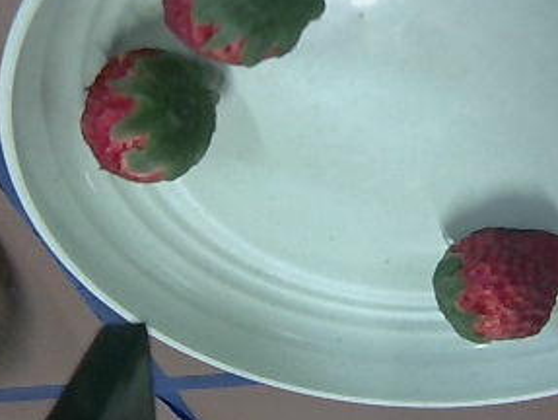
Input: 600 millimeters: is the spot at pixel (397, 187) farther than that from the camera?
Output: Nope.
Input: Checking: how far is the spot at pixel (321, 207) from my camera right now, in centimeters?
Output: In camera coordinates, the spot at pixel (321, 207) has a depth of 25.3 centimeters.
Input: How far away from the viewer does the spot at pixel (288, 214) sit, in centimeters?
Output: The spot at pixel (288, 214) appears at a camera distance of 25.8 centimeters.
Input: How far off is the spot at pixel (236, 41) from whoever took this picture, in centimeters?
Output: From the lens, the spot at pixel (236, 41) is about 17.9 centimeters away.
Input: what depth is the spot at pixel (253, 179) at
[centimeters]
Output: Relative to the camera, the spot at pixel (253, 179) sits at a depth of 24.8 centimeters.
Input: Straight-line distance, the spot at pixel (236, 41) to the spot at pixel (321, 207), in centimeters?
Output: The segment joining the spot at pixel (236, 41) and the spot at pixel (321, 207) has a length of 8.4 centimeters.
